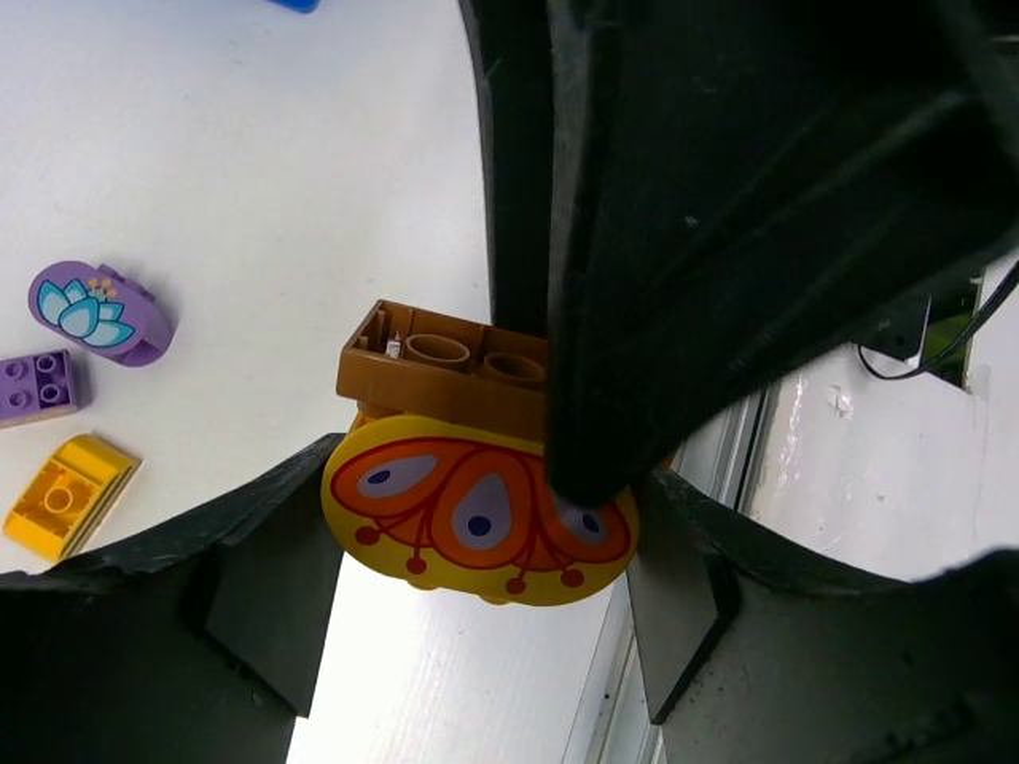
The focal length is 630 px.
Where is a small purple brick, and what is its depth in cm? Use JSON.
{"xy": [35, 387], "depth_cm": 32.2}
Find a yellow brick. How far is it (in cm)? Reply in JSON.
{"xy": [69, 498], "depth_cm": 31.4}
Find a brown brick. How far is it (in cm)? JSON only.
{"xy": [432, 358], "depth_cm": 12.2}
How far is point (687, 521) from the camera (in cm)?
9.5
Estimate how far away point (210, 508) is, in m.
0.10
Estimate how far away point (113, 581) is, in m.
0.07
